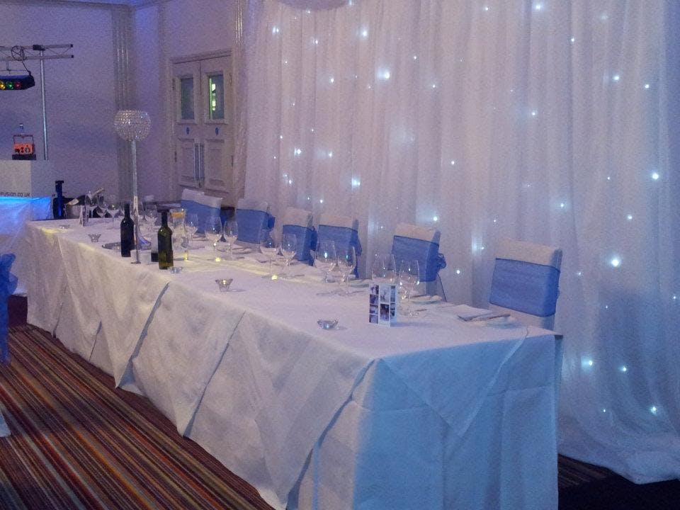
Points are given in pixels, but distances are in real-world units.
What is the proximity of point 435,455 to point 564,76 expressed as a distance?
7.37 feet

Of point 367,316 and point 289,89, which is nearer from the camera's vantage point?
point 367,316

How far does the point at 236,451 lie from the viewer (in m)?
3.22

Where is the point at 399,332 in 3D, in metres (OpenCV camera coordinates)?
(0.21, 0.27, 2.72)

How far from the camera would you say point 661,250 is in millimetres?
3637

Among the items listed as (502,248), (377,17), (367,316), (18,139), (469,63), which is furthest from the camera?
(18,139)

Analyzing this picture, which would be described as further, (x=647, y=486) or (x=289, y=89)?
(x=289, y=89)

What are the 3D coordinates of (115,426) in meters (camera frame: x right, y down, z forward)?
(-1.13, 0.86, 3.90)

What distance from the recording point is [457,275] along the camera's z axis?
15.6ft

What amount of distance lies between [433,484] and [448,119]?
9.13 ft

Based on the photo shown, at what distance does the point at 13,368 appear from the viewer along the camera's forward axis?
15.9 feet

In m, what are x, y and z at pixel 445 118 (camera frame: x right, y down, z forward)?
(0.65, -0.84, 4.80)

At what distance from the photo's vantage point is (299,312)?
9.90 feet

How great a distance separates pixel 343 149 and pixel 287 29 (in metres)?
1.38

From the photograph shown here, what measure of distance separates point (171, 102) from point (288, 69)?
2835mm

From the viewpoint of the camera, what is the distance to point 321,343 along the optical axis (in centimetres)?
263

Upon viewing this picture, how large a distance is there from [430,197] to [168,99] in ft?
16.4

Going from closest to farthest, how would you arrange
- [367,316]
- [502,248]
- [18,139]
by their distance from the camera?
1. [367,316]
2. [502,248]
3. [18,139]

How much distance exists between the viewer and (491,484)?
8.93 feet

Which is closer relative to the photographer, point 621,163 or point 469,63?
point 621,163

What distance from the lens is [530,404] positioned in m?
2.72

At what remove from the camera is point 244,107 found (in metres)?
7.32

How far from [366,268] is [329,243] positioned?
2266 millimetres
